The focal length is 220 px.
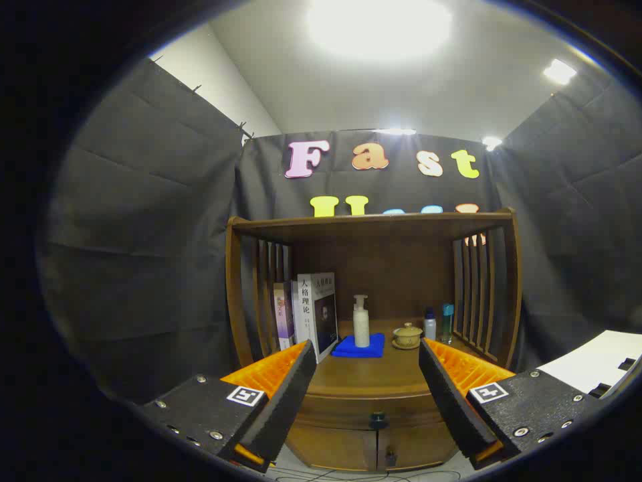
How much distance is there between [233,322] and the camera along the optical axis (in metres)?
0.375

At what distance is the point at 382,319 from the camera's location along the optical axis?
0.657m

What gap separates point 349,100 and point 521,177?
7.054ft

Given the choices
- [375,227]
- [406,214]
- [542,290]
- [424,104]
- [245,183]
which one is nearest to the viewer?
[406,214]

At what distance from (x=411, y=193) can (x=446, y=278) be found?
0.724 meters

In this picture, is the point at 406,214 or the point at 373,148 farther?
the point at 373,148

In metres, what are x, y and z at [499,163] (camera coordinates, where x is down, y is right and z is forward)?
(-0.660, 1.203, 1.064)

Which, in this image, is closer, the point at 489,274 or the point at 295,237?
the point at 489,274

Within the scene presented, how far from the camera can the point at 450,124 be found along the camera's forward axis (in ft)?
6.980

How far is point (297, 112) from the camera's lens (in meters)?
2.420

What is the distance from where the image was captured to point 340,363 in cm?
47.9

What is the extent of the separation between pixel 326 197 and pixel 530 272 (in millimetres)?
1268

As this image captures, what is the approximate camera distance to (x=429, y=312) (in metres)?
0.519

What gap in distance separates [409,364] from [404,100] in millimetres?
2833

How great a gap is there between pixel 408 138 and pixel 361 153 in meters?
0.384

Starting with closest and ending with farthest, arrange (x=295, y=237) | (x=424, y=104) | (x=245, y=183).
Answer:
(x=295, y=237) < (x=245, y=183) < (x=424, y=104)

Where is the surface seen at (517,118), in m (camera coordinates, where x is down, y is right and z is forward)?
(-1.923, 2.364, 1.480)

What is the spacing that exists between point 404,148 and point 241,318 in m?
1.427

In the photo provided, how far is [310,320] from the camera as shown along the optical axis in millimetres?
492

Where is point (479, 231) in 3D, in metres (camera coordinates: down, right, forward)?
(-0.030, 0.384, 0.434)

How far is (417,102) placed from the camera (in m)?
1.919

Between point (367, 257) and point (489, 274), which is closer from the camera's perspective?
point (489, 274)

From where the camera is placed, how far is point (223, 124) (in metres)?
1.189
